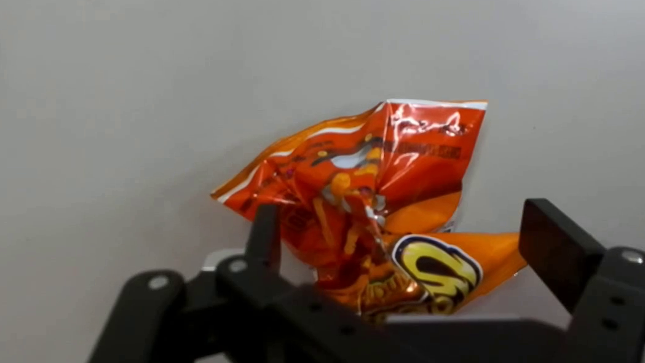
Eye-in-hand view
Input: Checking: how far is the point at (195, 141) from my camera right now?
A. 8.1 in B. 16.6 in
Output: A.
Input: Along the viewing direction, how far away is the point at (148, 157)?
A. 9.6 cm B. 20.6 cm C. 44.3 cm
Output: B.
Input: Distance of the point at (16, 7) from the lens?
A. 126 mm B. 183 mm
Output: B.
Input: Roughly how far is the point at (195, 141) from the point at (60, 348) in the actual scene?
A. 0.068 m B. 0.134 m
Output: B.
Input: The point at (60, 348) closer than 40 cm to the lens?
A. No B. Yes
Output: B.
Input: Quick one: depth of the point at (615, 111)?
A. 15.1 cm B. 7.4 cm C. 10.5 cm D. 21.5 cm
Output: D.
